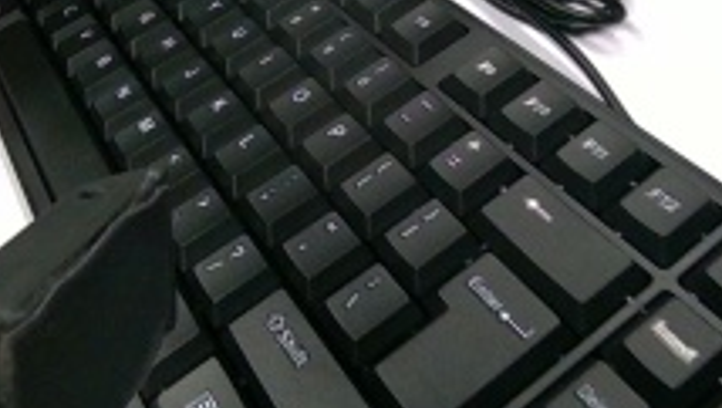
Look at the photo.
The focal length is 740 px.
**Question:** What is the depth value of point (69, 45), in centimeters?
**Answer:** From where the picture was taken, point (69, 45) is about 24.0 cm away.

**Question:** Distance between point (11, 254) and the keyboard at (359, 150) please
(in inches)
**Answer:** Measured point to point, point (11, 254) and the keyboard at (359, 150) are 4.5 in apart.

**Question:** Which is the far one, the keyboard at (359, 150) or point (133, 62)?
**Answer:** Out of the keyboard at (359, 150) and point (133, 62), the one further from the camera is point (133, 62).

